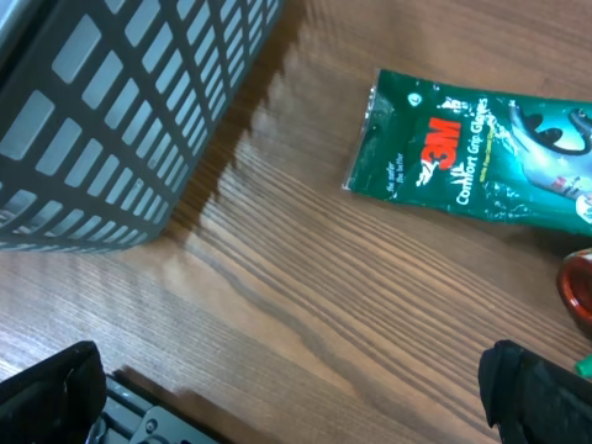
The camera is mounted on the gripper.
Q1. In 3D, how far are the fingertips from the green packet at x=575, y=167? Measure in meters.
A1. 0.353

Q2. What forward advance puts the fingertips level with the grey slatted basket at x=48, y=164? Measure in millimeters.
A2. 98

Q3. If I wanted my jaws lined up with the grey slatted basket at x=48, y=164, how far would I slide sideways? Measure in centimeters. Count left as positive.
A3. +10.9

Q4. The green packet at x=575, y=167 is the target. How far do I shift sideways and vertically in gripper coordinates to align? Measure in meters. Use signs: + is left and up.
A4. [-0.238, -0.035]

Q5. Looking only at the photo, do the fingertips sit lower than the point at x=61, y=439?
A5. no

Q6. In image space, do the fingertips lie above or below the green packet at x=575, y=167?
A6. below

